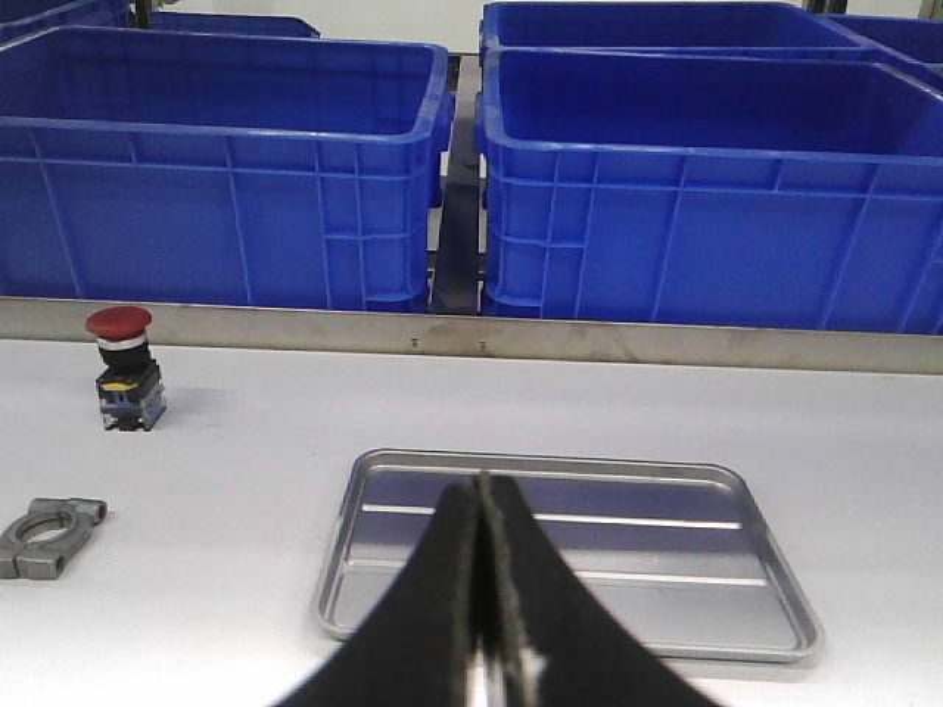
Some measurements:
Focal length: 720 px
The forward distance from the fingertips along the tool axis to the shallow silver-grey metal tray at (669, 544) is 234 mm.
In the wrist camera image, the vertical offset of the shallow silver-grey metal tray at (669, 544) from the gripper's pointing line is 173 mm down.
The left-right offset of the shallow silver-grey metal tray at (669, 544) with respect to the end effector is 105 mm to the right.
